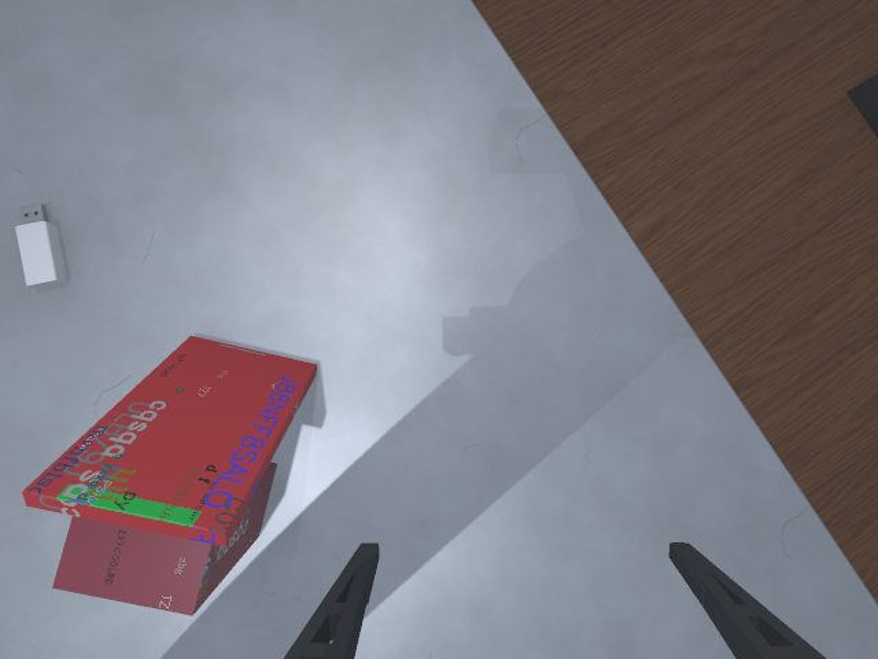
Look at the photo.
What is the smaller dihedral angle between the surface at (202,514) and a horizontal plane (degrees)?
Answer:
56
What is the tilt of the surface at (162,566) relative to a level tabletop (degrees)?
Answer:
0
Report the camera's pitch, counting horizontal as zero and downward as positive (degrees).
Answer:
85
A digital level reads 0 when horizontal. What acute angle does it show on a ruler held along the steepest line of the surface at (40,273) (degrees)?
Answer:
0
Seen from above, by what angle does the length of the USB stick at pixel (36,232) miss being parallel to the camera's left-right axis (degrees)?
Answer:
77
